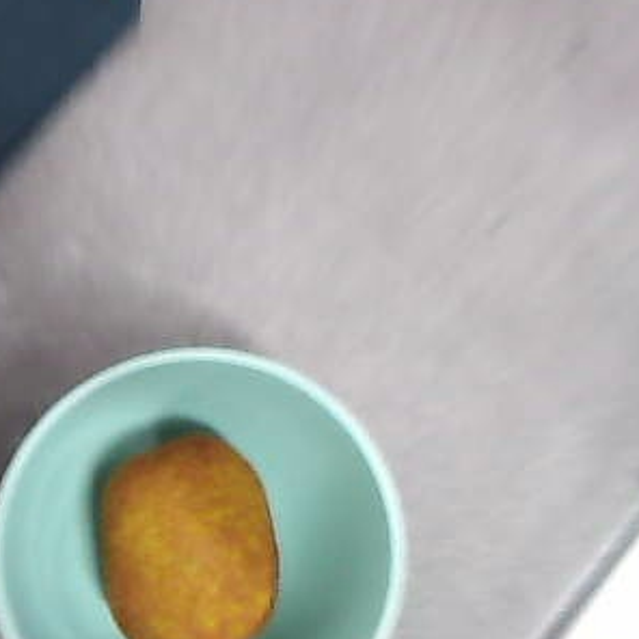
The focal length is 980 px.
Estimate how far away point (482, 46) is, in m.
0.37
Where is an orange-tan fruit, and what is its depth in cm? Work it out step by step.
Pixel: (186, 542)
Edges: (99, 555), (275, 536)
Span in pixels = √((275 - 99)² + (555 - 536)²) = 177 px
Actual span ≈ 5.5 cm
Distance from the camera = focal length · actual span / span in pixels = 980 · 5.5 / 177 = 30.5 cm
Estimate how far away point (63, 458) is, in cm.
30.4
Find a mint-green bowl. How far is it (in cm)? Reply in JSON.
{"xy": [44, 586], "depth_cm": 30.7}
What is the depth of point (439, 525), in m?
0.35
